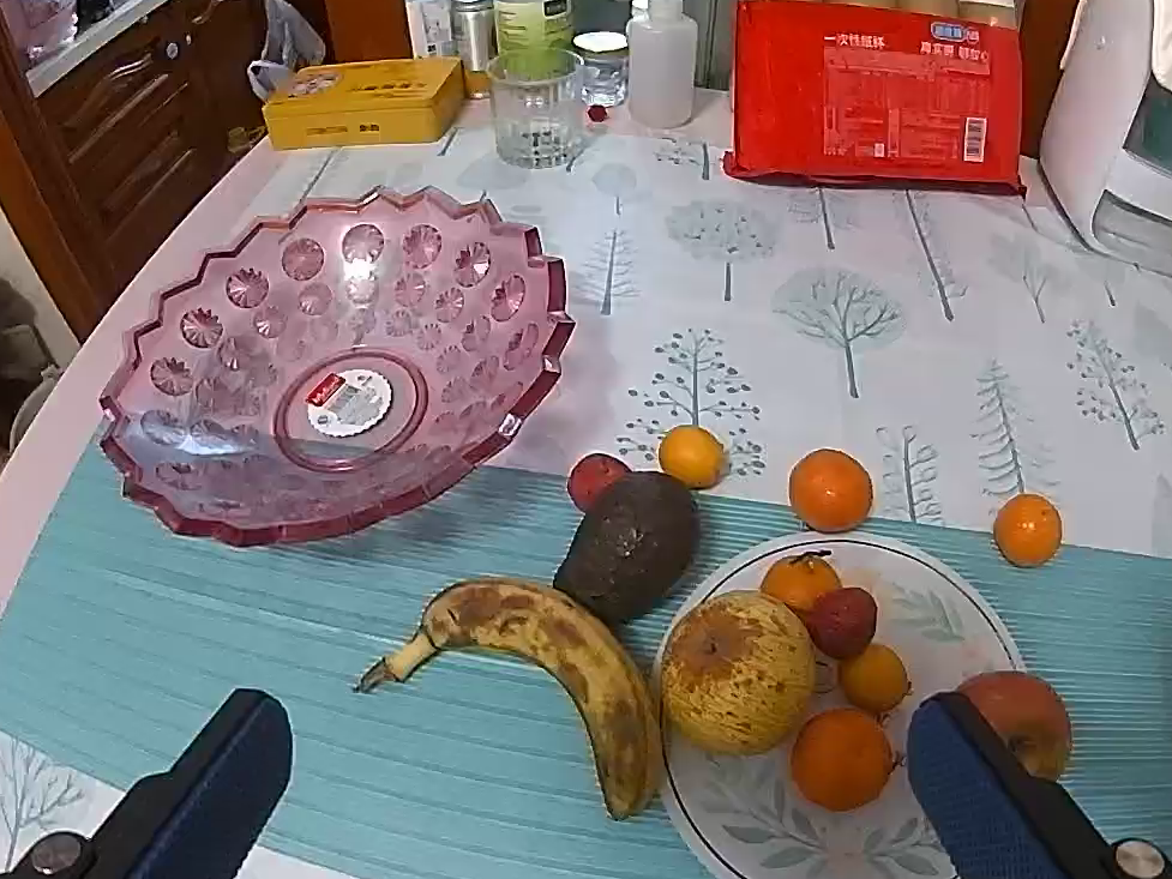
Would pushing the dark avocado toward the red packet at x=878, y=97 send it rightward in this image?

yes

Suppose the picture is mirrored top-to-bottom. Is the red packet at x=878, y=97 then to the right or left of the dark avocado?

right

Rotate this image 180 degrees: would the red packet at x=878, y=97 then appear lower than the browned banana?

yes

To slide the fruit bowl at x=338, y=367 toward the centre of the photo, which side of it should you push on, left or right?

left

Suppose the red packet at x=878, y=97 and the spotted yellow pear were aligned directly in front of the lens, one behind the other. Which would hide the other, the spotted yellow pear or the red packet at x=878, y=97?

the spotted yellow pear

